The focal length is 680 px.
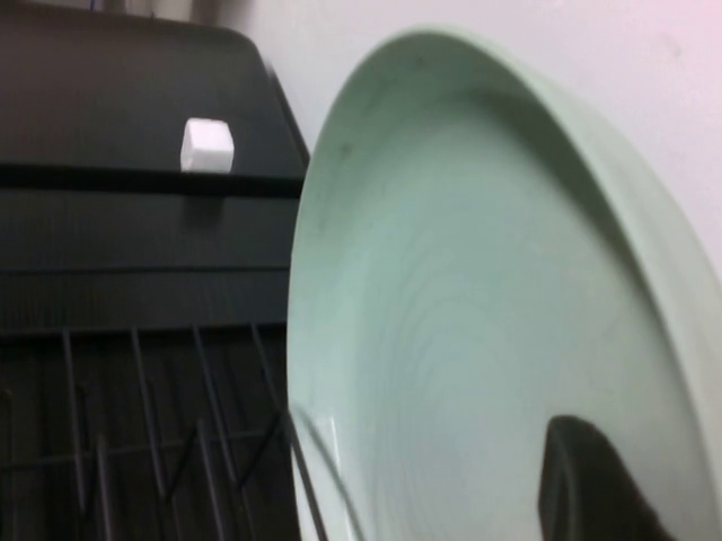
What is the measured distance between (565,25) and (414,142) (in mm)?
191

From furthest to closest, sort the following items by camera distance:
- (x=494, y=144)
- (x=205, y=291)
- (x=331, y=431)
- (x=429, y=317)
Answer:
(x=205, y=291) → (x=331, y=431) → (x=429, y=317) → (x=494, y=144)

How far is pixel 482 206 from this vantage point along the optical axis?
17.9cm

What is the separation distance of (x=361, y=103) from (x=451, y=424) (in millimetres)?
99

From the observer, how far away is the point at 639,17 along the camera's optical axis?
1.000ft

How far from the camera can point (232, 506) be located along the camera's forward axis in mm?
307

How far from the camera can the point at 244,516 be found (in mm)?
305

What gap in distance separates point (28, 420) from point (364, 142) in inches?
8.15

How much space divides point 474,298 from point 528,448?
4.2cm

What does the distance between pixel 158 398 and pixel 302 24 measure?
1.260 ft

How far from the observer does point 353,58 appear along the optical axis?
1.713 ft

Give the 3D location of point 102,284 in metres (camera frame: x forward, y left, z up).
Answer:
(0.362, 0.135, 0.000)

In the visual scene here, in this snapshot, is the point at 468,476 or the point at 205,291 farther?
the point at 205,291

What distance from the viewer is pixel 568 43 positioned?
0.343 meters

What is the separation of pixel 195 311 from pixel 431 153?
0.696 ft

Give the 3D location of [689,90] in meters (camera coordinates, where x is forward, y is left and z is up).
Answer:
(0.287, -0.138, 0.081)

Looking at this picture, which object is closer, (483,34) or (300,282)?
(300,282)

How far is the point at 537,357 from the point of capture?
16.5 centimetres

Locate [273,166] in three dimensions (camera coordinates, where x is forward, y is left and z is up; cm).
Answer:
(46.6, 5.8, 8.1)

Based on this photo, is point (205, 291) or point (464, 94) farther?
point (205, 291)

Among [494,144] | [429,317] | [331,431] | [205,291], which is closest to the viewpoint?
[494,144]

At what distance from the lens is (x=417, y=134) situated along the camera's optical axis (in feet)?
0.637

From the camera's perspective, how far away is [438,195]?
196 mm
